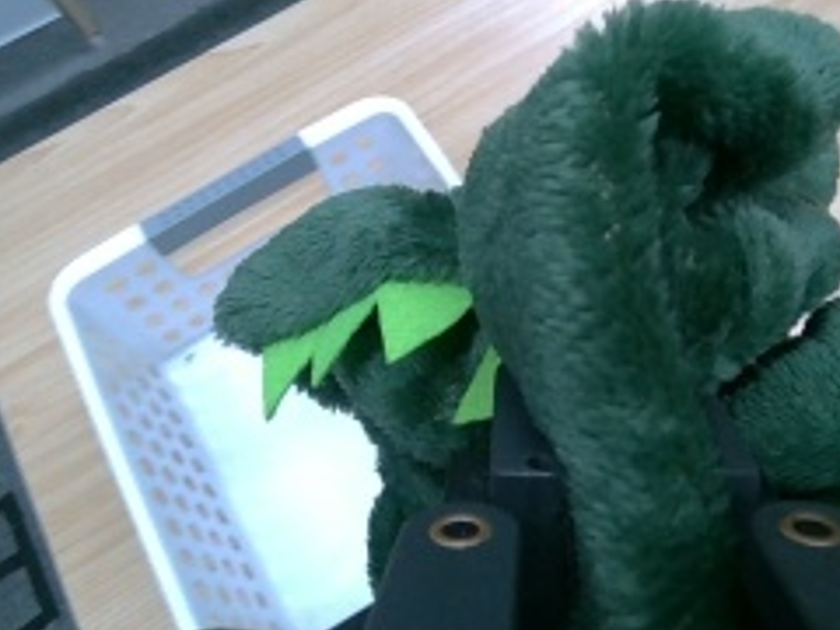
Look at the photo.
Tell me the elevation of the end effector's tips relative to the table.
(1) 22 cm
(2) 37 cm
1

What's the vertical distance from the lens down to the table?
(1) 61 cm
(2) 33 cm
2

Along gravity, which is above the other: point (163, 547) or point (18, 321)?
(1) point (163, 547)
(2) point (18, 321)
1

